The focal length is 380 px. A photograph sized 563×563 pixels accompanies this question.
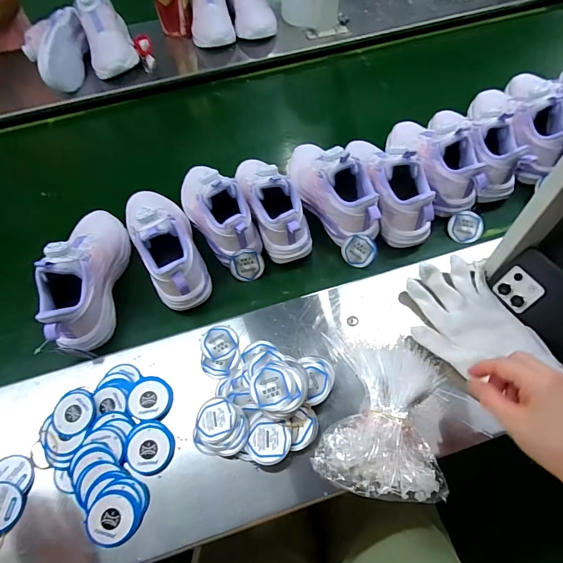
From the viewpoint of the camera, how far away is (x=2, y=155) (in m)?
0.762

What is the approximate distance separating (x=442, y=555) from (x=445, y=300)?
1.028 feet

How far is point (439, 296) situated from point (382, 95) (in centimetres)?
46.4

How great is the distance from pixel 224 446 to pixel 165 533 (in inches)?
3.99

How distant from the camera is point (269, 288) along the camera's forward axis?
54.9cm

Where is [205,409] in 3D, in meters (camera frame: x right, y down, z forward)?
(-0.087, 0.148, 0.424)

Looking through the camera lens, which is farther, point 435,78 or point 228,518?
point 435,78

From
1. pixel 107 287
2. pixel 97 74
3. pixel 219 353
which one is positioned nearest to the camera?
pixel 219 353

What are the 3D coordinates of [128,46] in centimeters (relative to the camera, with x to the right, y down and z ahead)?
(-29.7, -45.4, 75.6)

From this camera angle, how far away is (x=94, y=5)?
0.710m

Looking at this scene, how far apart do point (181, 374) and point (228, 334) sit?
75mm

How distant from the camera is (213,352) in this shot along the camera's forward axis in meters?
0.468

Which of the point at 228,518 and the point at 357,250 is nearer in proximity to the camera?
the point at 228,518

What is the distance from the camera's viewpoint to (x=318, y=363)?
43.2 cm

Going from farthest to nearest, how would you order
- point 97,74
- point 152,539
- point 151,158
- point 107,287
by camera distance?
point 151,158 → point 97,74 → point 107,287 → point 152,539

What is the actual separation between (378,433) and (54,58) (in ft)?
2.636

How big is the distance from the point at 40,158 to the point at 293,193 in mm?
610

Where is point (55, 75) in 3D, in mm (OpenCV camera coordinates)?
(-403, -366, 693)

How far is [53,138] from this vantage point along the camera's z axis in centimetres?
83.0

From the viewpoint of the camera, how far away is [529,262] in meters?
0.450

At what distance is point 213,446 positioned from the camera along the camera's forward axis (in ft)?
1.321

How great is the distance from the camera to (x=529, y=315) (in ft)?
1.492
